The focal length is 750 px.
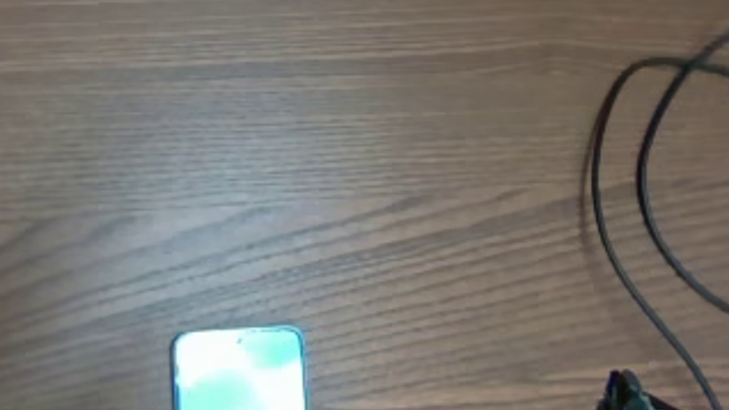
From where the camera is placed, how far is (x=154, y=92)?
17.54 inches

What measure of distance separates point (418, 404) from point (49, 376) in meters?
0.219

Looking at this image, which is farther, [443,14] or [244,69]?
[443,14]

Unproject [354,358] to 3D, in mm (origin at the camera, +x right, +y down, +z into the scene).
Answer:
(-8, 92, 461)

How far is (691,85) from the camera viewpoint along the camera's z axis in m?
0.586

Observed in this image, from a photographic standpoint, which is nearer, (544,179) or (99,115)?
(99,115)

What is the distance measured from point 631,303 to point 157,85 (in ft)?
1.133

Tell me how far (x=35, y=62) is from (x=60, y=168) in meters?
0.068

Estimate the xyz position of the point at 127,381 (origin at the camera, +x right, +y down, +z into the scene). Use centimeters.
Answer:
(-13.4, 10.0, 41.2)

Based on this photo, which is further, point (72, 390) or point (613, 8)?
point (613, 8)

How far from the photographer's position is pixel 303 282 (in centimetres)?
45.8

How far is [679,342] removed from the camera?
54.1 centimetres

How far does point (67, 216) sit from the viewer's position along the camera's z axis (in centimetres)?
41.5

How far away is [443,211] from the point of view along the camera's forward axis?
1.636 ft

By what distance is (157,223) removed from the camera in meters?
0.433

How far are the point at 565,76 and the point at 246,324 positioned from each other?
0.287m

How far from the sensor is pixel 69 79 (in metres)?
0.428

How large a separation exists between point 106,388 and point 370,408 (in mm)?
156

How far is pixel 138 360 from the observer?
416 millimetres

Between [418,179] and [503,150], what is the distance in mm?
67

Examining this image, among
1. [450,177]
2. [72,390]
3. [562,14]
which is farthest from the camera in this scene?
[562,14]

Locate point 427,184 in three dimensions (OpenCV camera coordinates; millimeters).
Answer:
(39, -14, 498)

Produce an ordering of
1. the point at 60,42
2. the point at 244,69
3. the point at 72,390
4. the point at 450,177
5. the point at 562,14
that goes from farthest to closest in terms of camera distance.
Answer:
the point at 562,14, the point at 450,177, the point at 244,69, the point at 60,42, the point at 72,390
